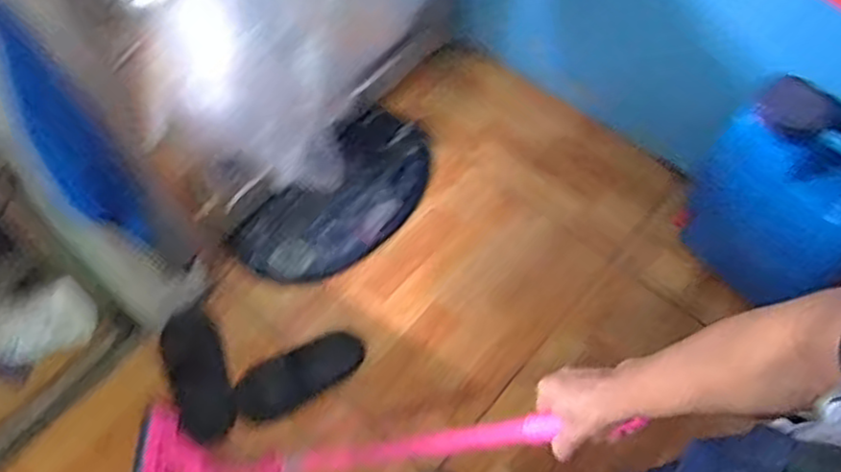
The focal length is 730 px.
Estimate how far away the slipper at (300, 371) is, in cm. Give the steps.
Edges: (236, 407), (363, 343)
Real size parallel to the image plane ≈ 28.6 cm
Size in pixels = √((363 − 236)² + (407 − 343)²) = 142 px
Depth = focal length × real size / size in pixels = 730 × 28.6 / 142 = 147.0 cm
